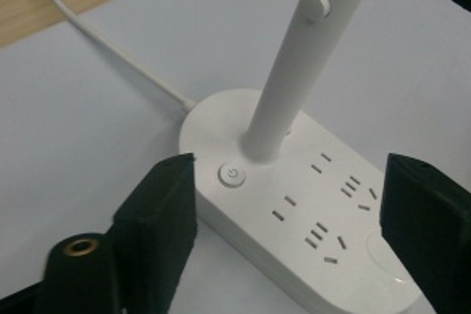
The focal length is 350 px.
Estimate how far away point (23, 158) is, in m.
0.212
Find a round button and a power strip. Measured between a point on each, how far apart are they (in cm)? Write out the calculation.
Round button: at (231, 173), depth ~ 20.6 cm
Power strip: at (292, 208), depth ~ 20.7 cm
Difference in the image plane ~ 4.2 cm
Depth difference = 20.7 - 20.6 = 0.1 cm
Total distance = sqrt(difference in the image plane**2 + depth difference**2) = sqrt(4.2**2 + 0.1**2) = 4.2 cm
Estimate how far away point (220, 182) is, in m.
0.203
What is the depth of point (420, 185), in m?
0.084
